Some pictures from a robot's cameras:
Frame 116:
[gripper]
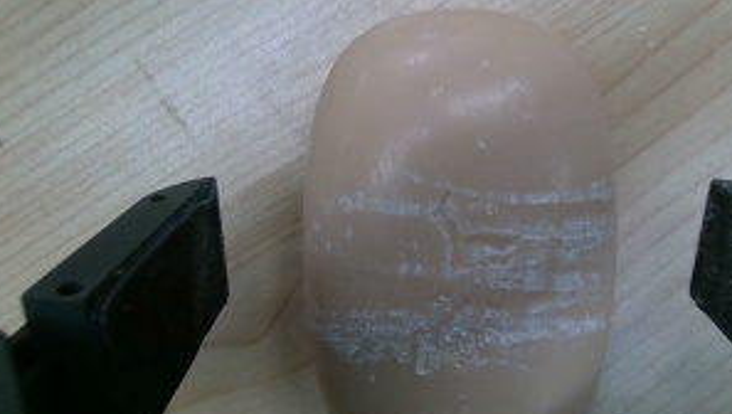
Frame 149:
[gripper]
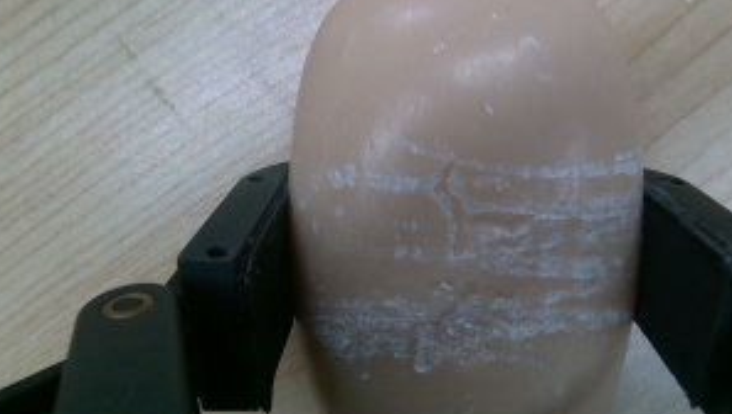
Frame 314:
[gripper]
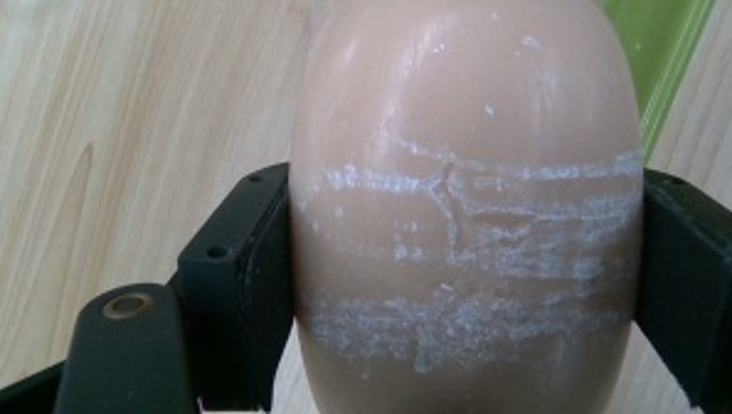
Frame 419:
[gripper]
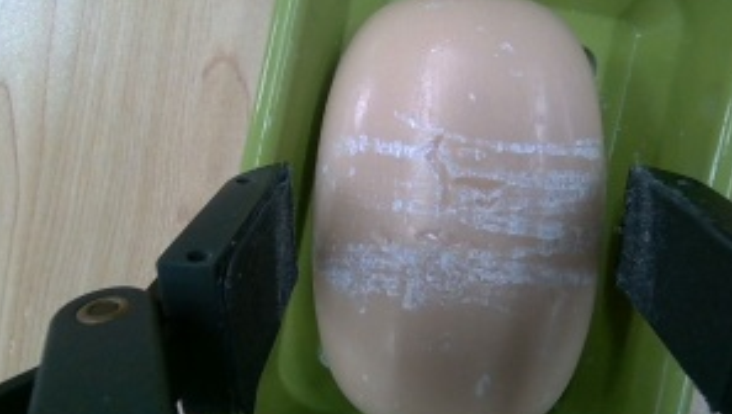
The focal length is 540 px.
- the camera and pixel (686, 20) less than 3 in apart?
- No
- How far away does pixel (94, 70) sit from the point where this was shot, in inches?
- About 5.8 in.
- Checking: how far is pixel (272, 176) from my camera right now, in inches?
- I'd estimate 3.6 in.
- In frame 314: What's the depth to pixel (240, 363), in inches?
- Estimated at 3.0 in.
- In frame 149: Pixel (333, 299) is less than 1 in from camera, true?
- No
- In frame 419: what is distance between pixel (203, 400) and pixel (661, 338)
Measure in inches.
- It's about 2.7 in.
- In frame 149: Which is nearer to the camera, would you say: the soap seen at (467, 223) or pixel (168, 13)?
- The soap seen at (467, 223), by the look of it.
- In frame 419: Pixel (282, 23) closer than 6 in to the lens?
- Yes
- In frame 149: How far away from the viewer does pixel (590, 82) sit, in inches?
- Roughly 3.0 in.
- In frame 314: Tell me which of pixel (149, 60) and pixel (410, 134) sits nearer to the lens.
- Pixel (410, 134), I think.
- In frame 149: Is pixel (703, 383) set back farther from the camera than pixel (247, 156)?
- No
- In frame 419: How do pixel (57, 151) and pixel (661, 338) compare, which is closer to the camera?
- Pixel (661, 338), it seems.
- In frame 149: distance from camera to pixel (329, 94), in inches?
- About 3.1 in from the camera.
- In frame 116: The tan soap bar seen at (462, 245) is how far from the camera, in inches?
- It's about 3.3 in away.
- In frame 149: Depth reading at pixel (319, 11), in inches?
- Pixel (319, 11) sits about 3.8 in away.
